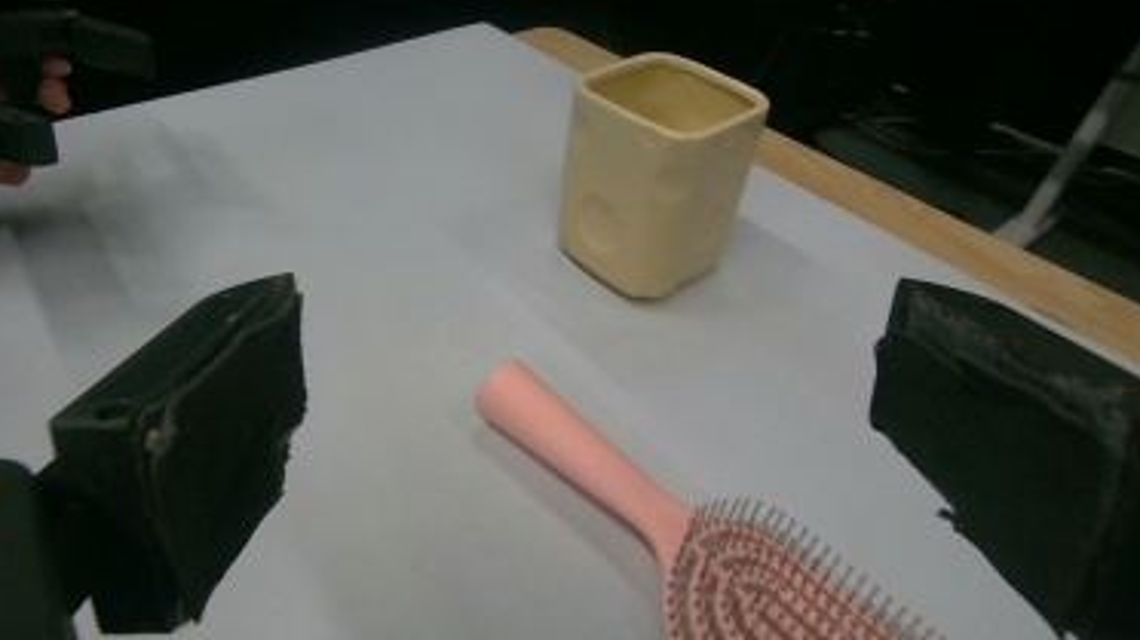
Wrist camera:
To keep the pink hairbrush in the shot while discarding one half, left or right, which half goes? Format: JSON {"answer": "left"}
Hit the pink hairbrush sideways toward the nearest side edge of the frame. Which way is that, left or right? Format: JSON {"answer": "right"}
